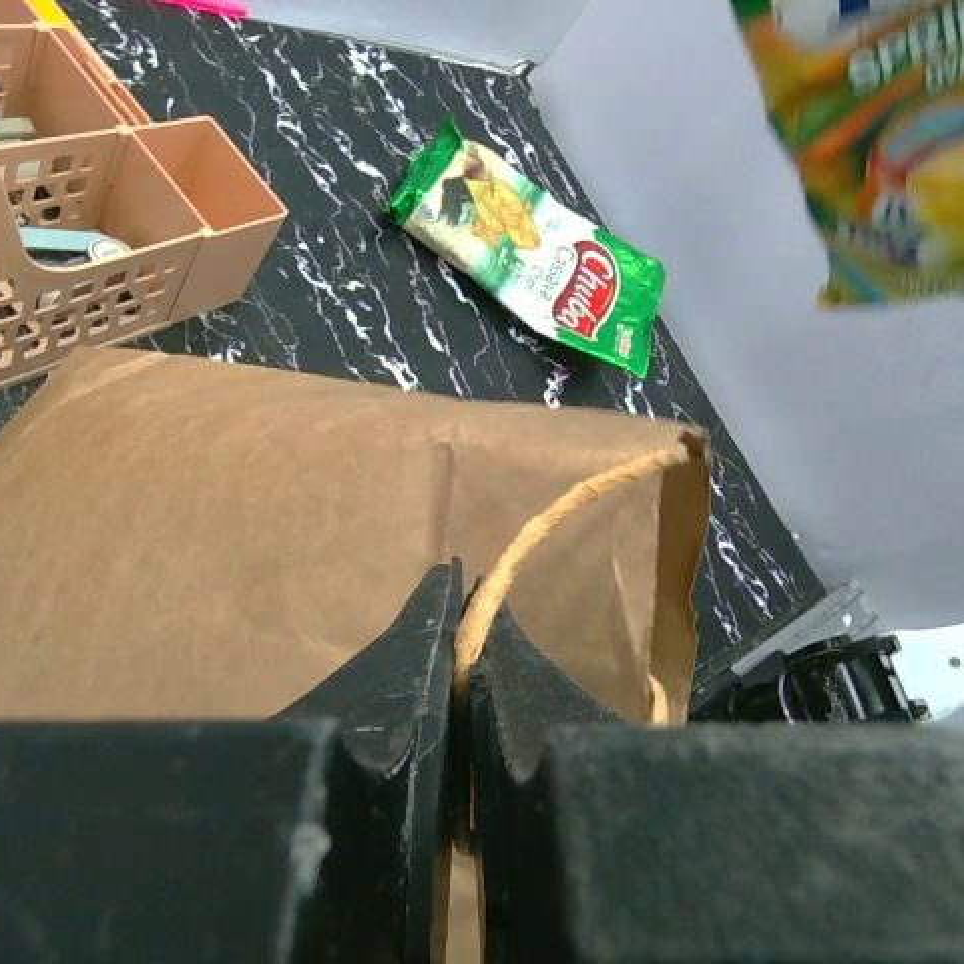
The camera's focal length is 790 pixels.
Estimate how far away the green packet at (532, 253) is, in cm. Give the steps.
Physical span ≈ 27.7 cm
Edge pixels: (411, 170), (651, 334)
Apparent span = √((651 - 411)² + (334 - 170)²) = 291 px
Distance = focal length × physical span / apparent span = 790 × 27.7 / 291 = 75.2 cm
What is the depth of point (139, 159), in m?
0.464
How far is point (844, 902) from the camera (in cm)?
2.9
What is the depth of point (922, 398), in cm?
75.0
